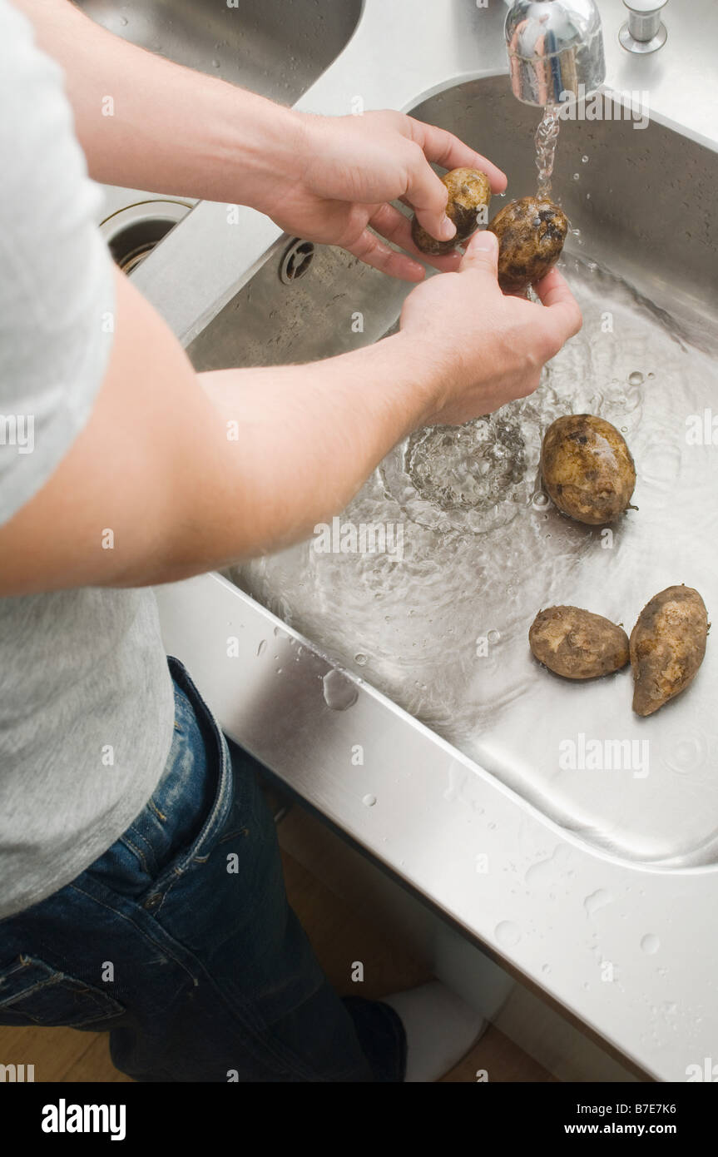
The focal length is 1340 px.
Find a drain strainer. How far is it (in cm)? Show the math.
Position in the image: (140, 229)
Endpoints: (110, 251), (183, 201)
Span in the image = √((183 - 110)² + (251 - 201)²) = 88 px
Actual span ≈ 7.6 cm
Depth = focal length × actual span / span in the image = 1340 × 7.6 / 88 = 115.7 cm
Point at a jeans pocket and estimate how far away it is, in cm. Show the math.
Position in the image: (175, 806)
Endpoints: (139, 902), (208, 708)
Span in the image = √((208 - 139)² + (902 - 708)²) = 206 px
Actual span ≈ 11.7 cm
Depth = focal length × actual span / span in the image = 1340 × 11.7 / 206 = 76.1 cm
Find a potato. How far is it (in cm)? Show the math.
Position in the image: (667, 647)
Endpoints: (646, 714), (685, 587)
Span in the image = √((685 - 646)² + (714 - 587)²) = 133 px
Actual span ≈ 8.4 cm
Depth = focal length × actual span / span in the image = 1340 × 8.4 / 133 = 84.6 cm
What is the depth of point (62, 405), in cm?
47.8
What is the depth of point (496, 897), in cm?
72.6
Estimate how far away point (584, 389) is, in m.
0.975
